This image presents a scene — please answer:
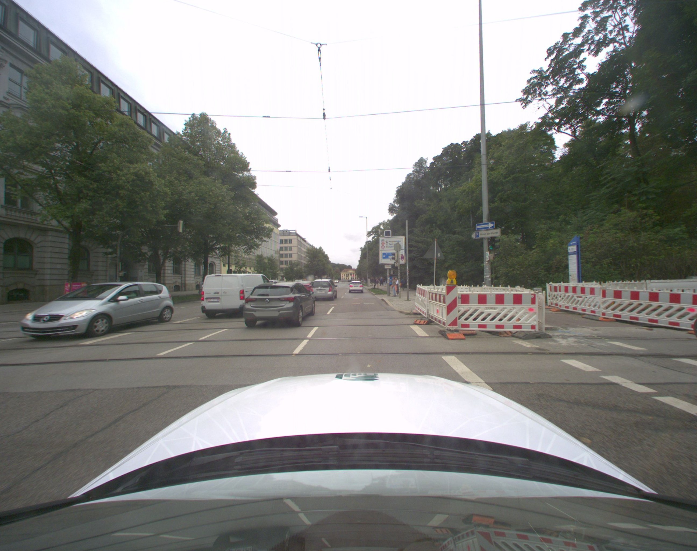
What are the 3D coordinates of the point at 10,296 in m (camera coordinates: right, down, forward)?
(-25.46, 1.62, 19.37)

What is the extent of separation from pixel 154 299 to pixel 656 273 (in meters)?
22.6

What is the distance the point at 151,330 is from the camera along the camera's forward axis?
807cm

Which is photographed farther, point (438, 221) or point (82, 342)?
point (438, 221)

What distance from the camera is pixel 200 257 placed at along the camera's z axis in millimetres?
26126

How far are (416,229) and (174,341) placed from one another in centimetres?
2730

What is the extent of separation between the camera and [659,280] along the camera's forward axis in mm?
11023

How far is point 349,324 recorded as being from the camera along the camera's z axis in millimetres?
8451

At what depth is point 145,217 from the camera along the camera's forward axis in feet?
55.9

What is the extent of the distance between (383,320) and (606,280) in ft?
36.6

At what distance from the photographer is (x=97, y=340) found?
22.1 ft

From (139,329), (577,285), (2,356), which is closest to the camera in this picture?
(2,356)

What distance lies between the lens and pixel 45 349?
594cm

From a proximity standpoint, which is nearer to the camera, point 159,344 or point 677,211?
point 159,344

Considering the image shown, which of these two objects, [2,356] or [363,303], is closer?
[2,356]

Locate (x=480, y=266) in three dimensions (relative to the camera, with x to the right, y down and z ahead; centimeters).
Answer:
(1178, -72, 2408)

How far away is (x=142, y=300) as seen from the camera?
892cm

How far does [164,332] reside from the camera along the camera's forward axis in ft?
25.3

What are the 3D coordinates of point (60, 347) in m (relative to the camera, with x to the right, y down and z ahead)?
(-6.81, 1.69, 6.07)

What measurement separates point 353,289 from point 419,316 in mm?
20847

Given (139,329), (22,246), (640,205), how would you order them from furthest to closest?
1. (22,246)
2. (640,205)
3. (139,329)

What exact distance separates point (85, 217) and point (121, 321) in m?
10.5

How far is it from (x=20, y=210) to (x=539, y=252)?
35.9 metres
